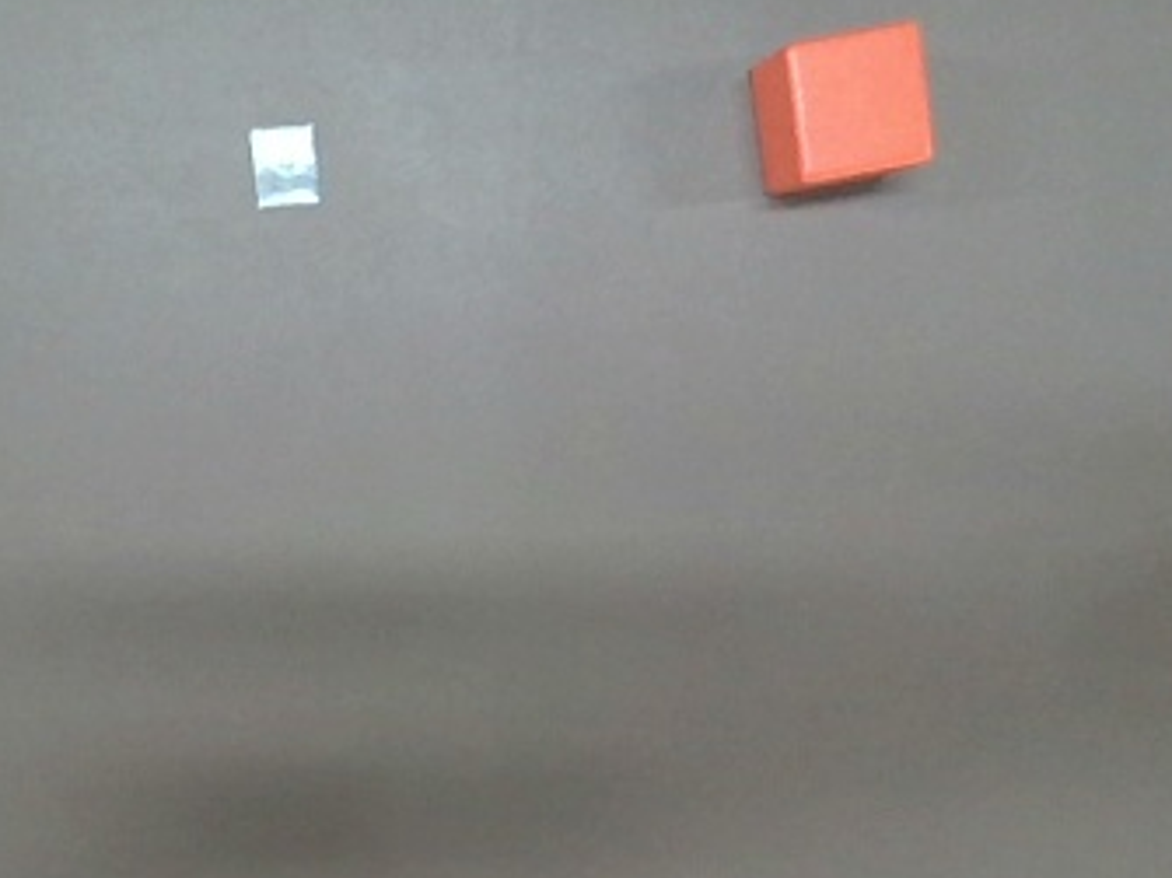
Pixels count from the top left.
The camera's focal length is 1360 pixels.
1. The orange cube @ (841, 103) lands on which side, left or right, if the image is flipped side-to-side?
left
2. Gust hitting the orange cube @ (841, 103) on its centre-facing side: would it move right or left in the photo?
right
